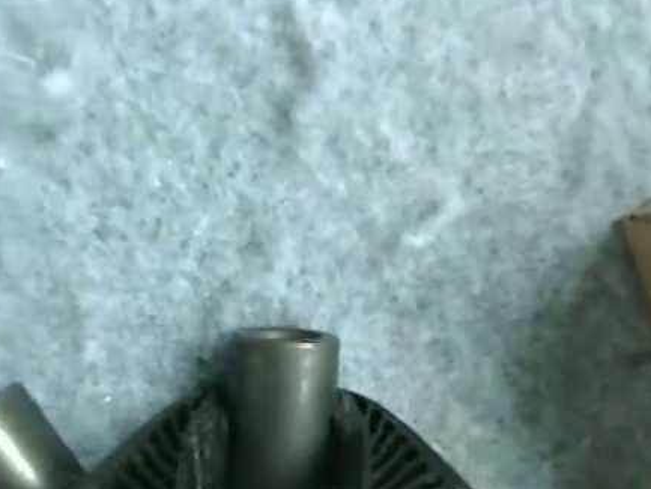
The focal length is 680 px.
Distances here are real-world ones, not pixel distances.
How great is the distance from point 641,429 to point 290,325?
69 mm

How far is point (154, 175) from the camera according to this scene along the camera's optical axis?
4.58 inches

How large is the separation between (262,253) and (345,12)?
0.044 meters

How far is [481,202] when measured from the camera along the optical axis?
12.3cm

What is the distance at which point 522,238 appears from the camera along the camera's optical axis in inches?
4.89

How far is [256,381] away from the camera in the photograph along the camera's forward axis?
10.5cm

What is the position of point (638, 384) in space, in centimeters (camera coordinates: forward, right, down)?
(12.7, 5.9, 2.6)

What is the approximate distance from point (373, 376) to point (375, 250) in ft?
0.075

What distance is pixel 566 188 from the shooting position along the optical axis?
0.410ft

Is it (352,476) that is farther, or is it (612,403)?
(612,403)

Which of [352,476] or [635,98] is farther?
[635,98]

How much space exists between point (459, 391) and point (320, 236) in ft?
0.125

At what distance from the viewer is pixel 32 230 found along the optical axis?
0.114 m

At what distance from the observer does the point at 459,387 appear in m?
0.123

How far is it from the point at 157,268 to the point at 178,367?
0.018m

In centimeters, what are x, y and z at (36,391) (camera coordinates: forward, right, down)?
(11.5, -5.0, 2.5)

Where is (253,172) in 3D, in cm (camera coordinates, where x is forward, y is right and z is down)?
(11.8, -1.3, -1.3)

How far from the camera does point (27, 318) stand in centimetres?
11.5

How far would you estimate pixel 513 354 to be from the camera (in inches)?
4.90

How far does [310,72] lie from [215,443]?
0.064m
